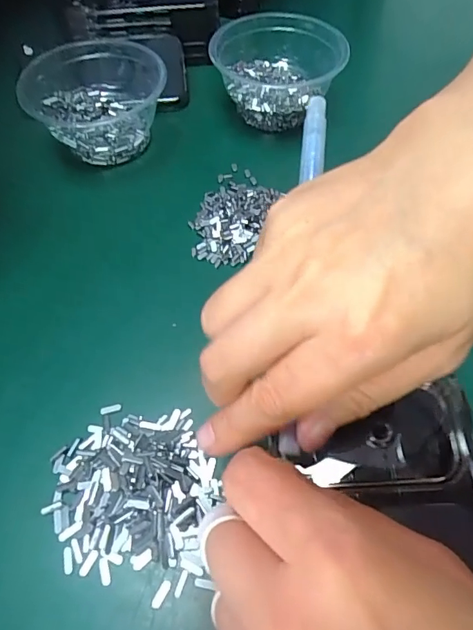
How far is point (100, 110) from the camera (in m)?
0.356
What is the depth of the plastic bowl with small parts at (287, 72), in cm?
40.9
